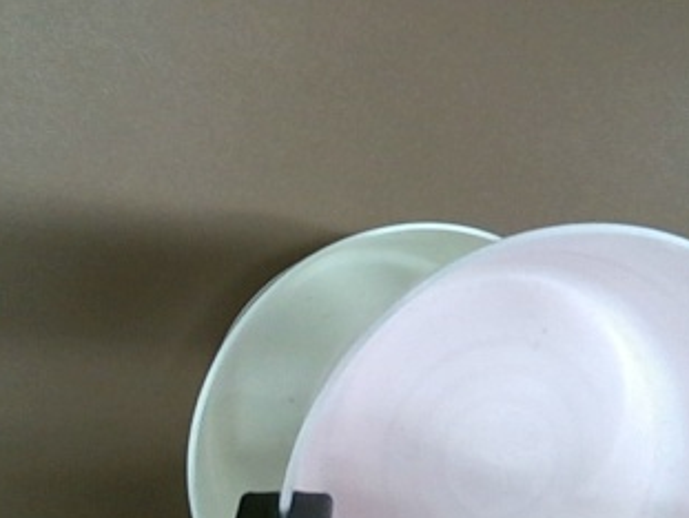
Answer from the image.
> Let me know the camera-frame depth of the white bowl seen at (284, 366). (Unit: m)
Close to 0.246 m.
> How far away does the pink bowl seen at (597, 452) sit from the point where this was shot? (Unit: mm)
199 mm, roughly.
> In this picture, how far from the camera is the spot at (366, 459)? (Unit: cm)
19.2 cm.
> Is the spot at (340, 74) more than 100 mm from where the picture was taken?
Yes.
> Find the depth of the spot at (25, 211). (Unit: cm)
It's roughly 22.2 cm from the lens.
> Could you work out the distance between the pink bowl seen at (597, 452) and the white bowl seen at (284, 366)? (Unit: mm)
89 mm or so.
